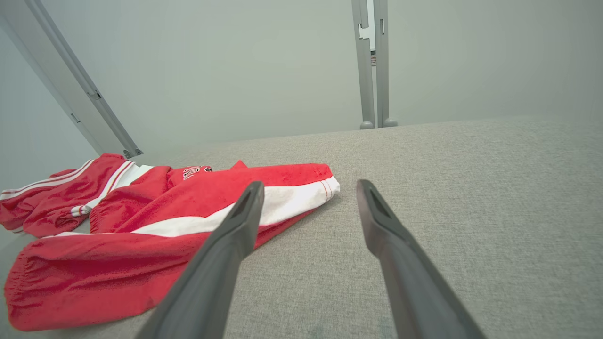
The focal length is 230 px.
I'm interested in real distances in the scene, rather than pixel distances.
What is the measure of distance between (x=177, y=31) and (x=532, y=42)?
927 mm

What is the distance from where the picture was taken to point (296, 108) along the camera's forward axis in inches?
29.20

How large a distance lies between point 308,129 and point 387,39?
33.6 centimetres

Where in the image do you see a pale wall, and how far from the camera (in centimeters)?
[235,61], 69.8 centimeters

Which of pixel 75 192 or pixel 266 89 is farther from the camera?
pixel 266 89

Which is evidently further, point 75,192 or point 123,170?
point 123,170

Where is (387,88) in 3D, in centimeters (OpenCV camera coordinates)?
(24.1, -22.5, 64.4)

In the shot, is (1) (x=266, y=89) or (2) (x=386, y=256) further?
(1) (x=266, y=89)

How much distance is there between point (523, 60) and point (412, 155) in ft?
1.646

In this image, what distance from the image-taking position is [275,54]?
660 millimetres

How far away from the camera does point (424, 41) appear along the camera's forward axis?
0.560m

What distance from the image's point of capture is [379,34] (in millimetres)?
576

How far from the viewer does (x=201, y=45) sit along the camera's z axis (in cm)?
69.3

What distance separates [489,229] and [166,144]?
1.070 meters

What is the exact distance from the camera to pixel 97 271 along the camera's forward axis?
0.679ft

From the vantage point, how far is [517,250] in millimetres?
176

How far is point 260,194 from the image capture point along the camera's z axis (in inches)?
4.03

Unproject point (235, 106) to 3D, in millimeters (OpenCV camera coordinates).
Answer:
(-222, -212, 787)
